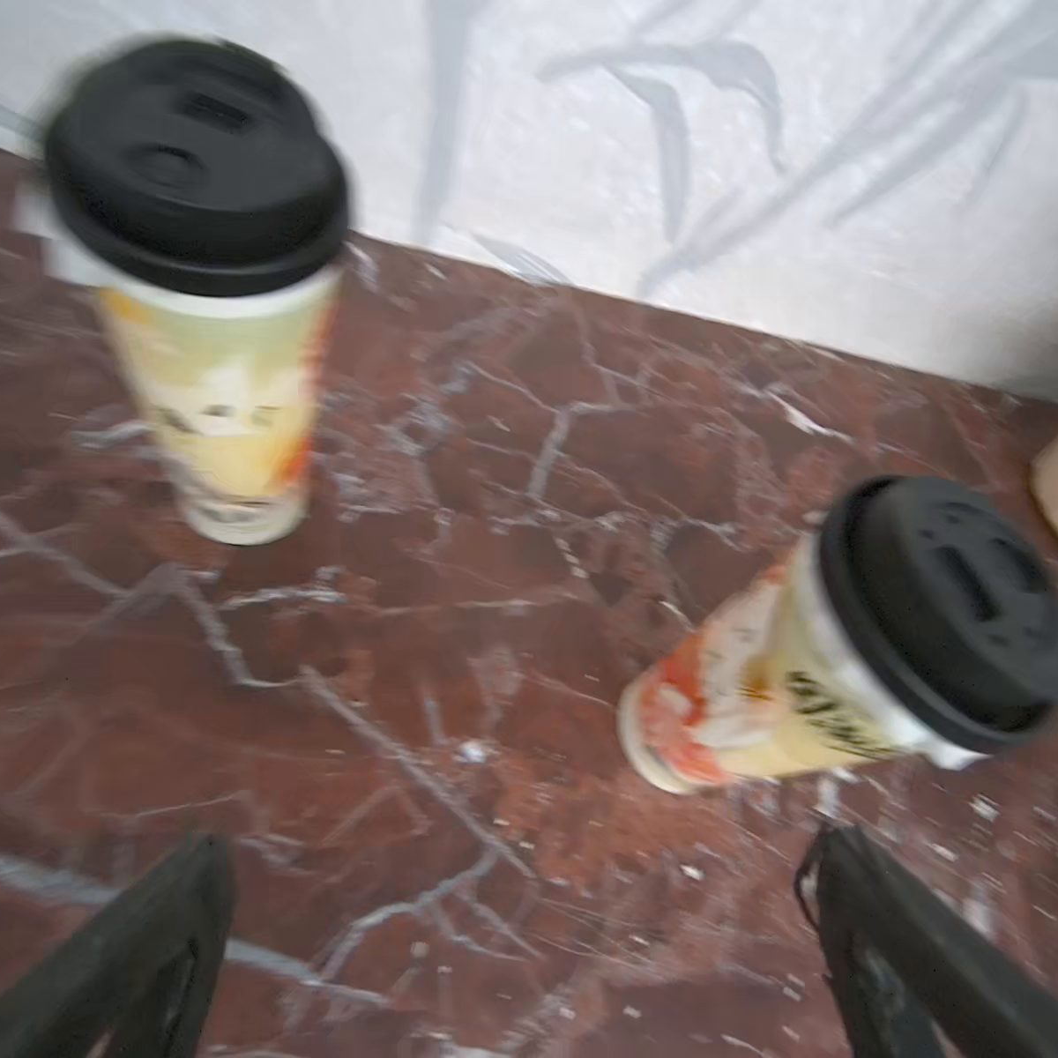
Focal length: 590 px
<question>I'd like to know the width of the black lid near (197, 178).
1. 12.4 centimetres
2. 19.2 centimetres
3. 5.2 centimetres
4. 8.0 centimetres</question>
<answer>4</answer>
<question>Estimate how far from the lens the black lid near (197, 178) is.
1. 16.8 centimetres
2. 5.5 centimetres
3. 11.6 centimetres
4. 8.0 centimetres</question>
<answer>1</answer>
